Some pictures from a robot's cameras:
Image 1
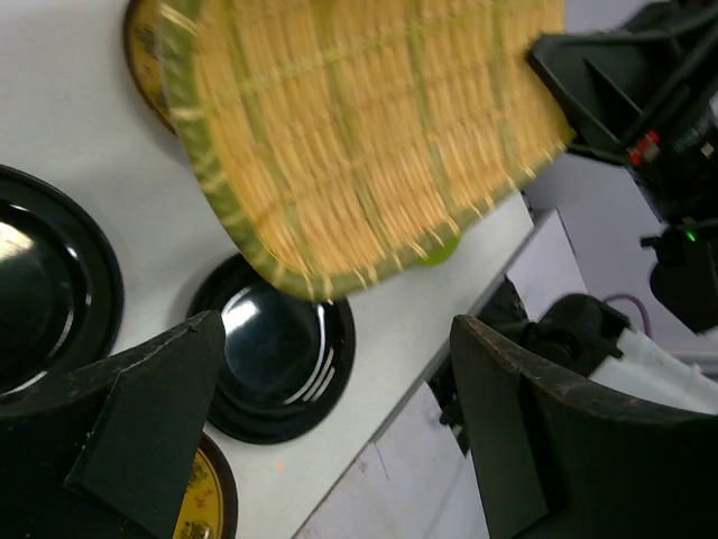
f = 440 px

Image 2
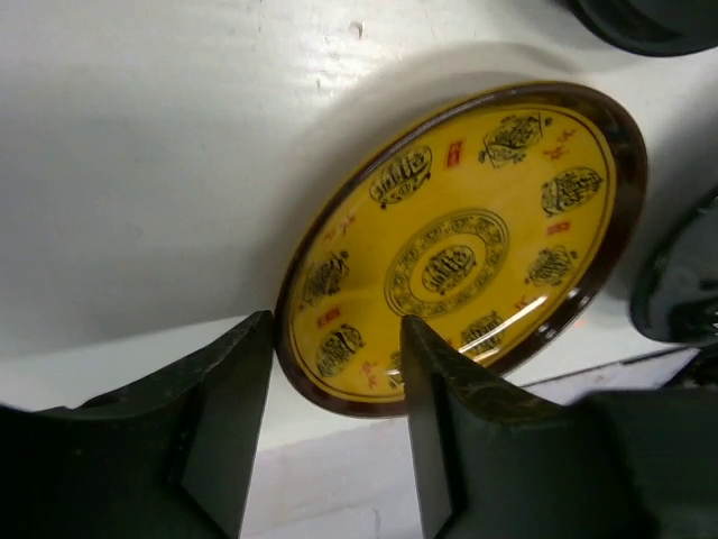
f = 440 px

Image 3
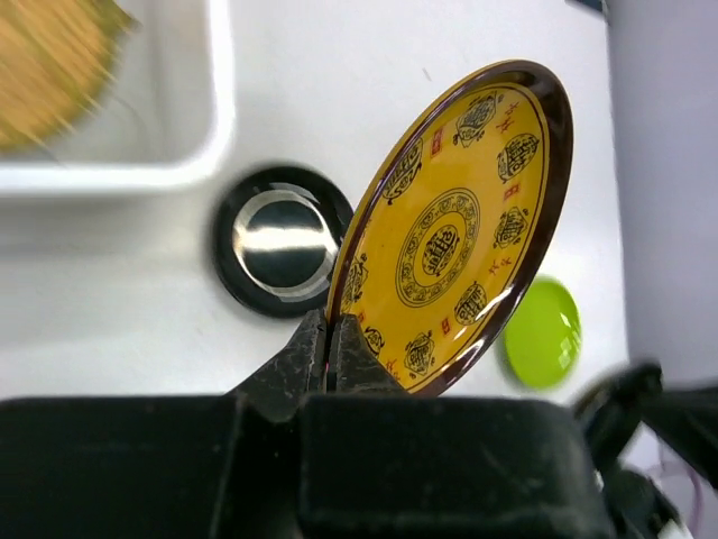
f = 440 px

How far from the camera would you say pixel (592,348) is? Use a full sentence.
The distance between the lens and pixel (592,348) is 66.3 centimeters.

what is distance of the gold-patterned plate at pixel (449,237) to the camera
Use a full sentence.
The distance from the camera to the gold-patterned plate at pixel (449,237) is 19.9 centimeters.

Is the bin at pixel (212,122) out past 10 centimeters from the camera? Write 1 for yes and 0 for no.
1

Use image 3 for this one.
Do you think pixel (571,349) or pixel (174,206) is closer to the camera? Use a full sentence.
Looking at pixel (571,349) and pixel (174,206), what sits nearer the lens is pixel (174,206).

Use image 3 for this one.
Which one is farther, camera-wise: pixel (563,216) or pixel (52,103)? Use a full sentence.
From the camera's viewpoint, the farther of pixel (563,216) and pixel (52,103) is pixel (563,216).

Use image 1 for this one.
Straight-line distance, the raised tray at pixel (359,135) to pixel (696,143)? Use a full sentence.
The actual distance between the raised tray at pixel (359,135) and pixel (696,143) is close to 20.3 centimeters.

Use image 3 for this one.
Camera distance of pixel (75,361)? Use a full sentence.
The distance between the lens and pixel (75,361) is 34.6 centimeters.

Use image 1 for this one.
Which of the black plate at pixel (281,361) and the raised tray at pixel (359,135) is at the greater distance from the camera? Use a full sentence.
From the camera's viewpoint, the farther of the black plate at pixel (281,361) and the raised tray at pixel (359,135) is the black plate.

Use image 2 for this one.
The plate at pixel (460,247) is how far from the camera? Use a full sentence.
The distance between the lens and the plate at pixel (460,247) is 17.0 centimeters.

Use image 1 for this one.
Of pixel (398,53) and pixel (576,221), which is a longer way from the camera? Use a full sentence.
Of pixel (398,53) and pixel (576,221), the one with the larger depth is pixel (576,221).

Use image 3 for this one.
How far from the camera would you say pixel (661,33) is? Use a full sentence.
Pixel (661,33) has a depth from the camera of 70.5 centimeters.

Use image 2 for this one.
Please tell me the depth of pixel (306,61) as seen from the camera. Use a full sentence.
Looking through the camera, pixel (306,61) is about 11.0 centimeters away.

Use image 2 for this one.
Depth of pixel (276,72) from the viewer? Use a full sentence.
From the lens, pixel (276,72) is about 10.9 centimeters away.

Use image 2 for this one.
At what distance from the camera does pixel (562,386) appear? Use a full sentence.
From the lens, pixel (562,386) is about 30.5 centimeters away.

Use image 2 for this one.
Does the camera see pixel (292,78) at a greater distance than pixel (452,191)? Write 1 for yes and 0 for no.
0

